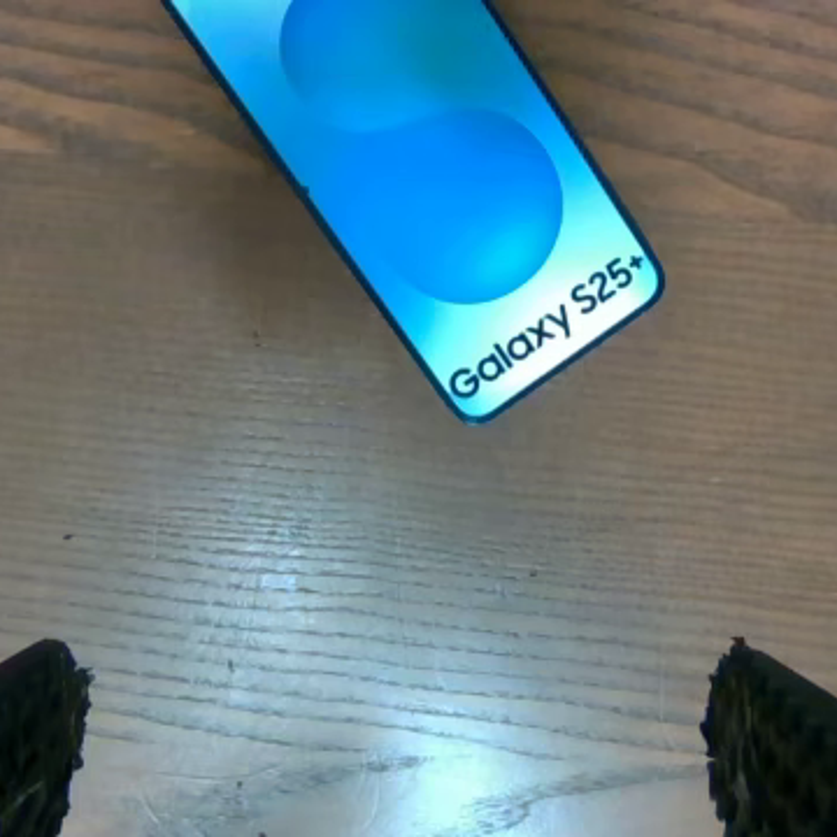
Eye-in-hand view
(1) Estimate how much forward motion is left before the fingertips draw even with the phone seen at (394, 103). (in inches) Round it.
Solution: That'd be 6 in.
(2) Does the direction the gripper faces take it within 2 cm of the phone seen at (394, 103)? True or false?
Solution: false
